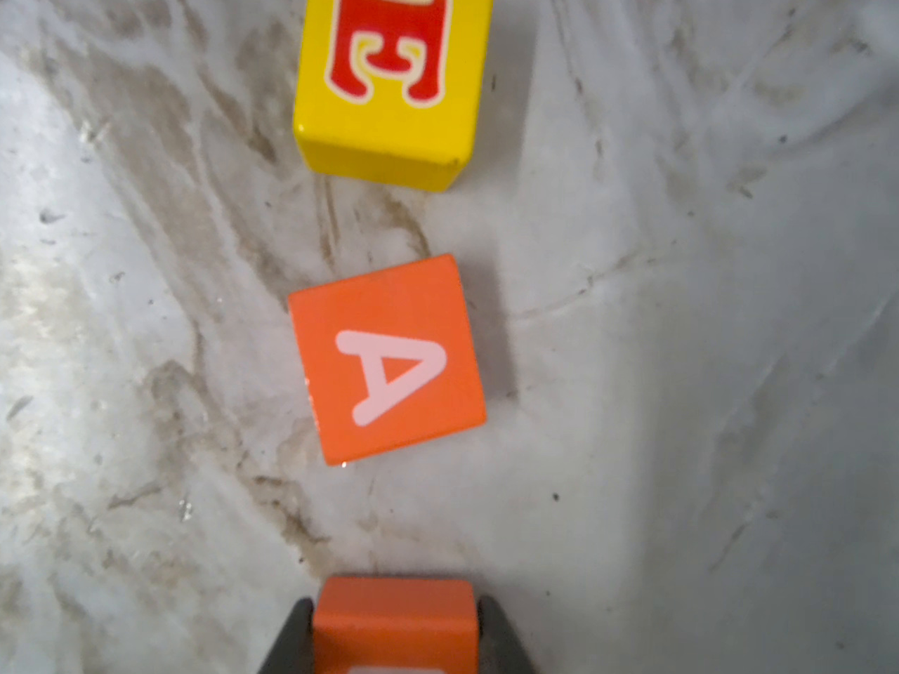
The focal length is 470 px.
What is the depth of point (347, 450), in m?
0.082
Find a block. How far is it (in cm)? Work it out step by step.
Position in the image: (399, 10)
Edges: (300, 52), (482, 79)
Span in pixels = sqrt((482 - 300)^2 + (79 - 52)^2) = 184 px
True span ≈ 2.9 cm
Depth = focal length * true span / span in pixels = 470 * 2.9 / 184 = 7.4 cm
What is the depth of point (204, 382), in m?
0.094
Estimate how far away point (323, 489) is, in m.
0.097
